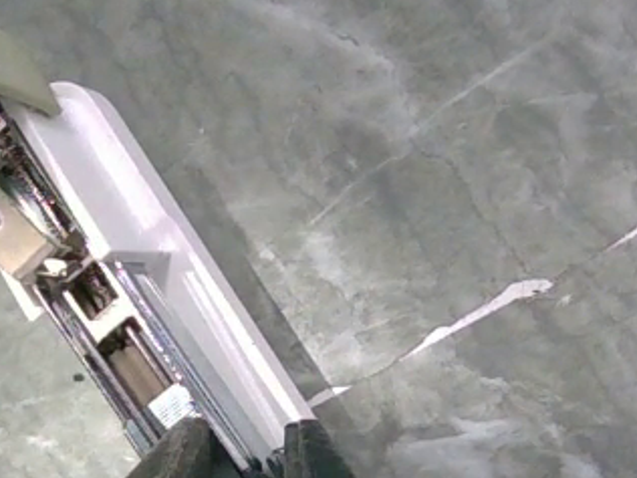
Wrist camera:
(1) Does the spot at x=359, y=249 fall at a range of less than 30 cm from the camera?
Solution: yes
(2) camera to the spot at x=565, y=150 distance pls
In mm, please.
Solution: That's 153 mm.
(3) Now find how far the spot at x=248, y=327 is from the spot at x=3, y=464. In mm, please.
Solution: 69 mm
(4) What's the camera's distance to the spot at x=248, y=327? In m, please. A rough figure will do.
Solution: The spot at x=248, y=327 sits about 0.16 m away.
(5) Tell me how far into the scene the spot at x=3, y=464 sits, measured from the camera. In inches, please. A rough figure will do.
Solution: The depth is 7 in.
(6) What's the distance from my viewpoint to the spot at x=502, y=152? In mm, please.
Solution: It's 156 mm away.
